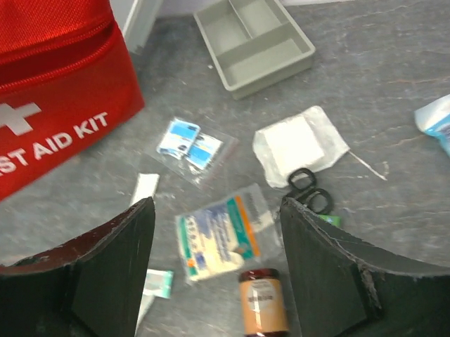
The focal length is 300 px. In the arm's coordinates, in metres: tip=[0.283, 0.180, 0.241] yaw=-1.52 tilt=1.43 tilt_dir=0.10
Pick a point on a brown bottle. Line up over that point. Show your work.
Brown bottle: at (263, 302)
Where the gripper would land: (276, 278)
Error right in the picture ≈ -0.013 m
Error up in the picture ≈ -0.022 m
Picture right, in the arm's axes = (cos(yaw), sin(yaw)) = (cos(-1.52), sin(-1.52)) = (0.051, -0.999)
Picture up, in the arm's axes = (-sin(yaw), cos(yaw)) = (0.999, 0.051)
Move = error right × picture right + error up × picture up = -0.013 × (0.051, -0.999) + (-0.022) × (0.999, 0.051) = (-0.023, 0.012) m
Target = tip + move = (0.283, 0.180) + (-0.023, 0.012) = (0.260, 0.192) m
Length of the move = √((-0.023)² + 0.012²) = 0.026 m
Lined up before moving (within 0.02 m)? 0.026 ≥ 0.02, so no
